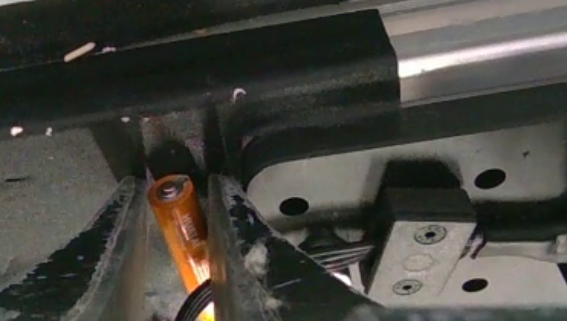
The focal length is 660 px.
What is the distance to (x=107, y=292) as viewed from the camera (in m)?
0.08

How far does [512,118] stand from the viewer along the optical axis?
13.7cm

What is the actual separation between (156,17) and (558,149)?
3.46 inches

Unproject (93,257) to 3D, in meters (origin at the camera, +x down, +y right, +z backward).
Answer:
(0.014, -0.027, -0.093)

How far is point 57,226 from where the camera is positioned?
154 millimetres

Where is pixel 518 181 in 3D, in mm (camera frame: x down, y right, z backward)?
(4, 50, -153)

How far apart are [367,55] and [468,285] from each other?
0.08m

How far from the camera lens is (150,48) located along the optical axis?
14.0 centimetres

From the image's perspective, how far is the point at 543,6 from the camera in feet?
0.45

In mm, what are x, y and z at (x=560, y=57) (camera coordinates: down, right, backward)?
(-20, 53, -135)

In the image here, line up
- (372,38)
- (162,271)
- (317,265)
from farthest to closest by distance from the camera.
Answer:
(162,271) → (372,38) → (317,265)

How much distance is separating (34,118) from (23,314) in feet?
0.23

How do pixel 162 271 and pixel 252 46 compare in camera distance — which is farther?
pixel 162 271

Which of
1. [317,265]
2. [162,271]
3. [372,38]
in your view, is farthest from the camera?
[162,271]

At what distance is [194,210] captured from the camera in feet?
0.48

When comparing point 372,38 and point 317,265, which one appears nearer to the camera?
point 317,265

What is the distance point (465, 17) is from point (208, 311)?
0.303 feet

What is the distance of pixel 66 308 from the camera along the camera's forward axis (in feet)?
0.24

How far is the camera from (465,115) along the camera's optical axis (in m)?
0.14

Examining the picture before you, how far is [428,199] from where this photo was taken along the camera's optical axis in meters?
0.15

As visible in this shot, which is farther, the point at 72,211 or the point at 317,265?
the point at 72,211

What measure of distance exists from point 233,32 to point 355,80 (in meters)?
0.03
